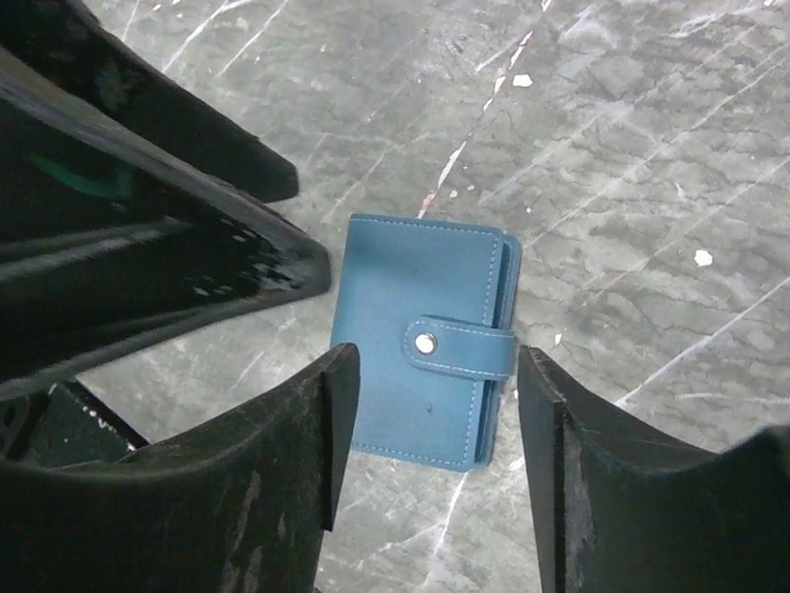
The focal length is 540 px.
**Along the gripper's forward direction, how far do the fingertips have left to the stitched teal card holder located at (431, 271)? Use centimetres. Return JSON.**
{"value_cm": 8}

